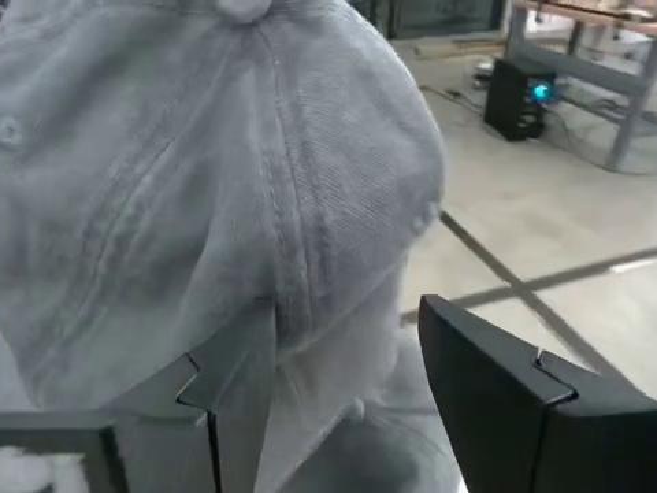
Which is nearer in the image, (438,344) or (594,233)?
(438,344)

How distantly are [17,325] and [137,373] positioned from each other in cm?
4.2

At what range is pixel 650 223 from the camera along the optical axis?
238.7cm

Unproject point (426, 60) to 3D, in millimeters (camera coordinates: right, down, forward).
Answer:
(1065, -2024, 4879)

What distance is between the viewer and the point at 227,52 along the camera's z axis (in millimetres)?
112

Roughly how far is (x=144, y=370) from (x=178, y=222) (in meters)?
0.04

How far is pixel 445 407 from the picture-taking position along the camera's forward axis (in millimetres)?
93

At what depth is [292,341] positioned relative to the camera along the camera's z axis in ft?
0.36

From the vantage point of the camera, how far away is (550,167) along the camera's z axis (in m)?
2.91

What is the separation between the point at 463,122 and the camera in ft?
11.56

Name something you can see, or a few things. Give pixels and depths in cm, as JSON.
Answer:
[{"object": "crown", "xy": [195, 178], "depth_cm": 11.3}]

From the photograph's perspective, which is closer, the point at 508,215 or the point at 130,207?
the point at 130,207

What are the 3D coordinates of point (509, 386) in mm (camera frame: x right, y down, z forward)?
(28, 21, 69)

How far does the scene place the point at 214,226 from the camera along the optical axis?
110 millimetres

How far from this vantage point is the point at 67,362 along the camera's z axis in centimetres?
12.6

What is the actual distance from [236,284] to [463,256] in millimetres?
2203

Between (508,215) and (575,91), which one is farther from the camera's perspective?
(575,91)

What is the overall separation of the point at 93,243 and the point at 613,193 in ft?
10.07
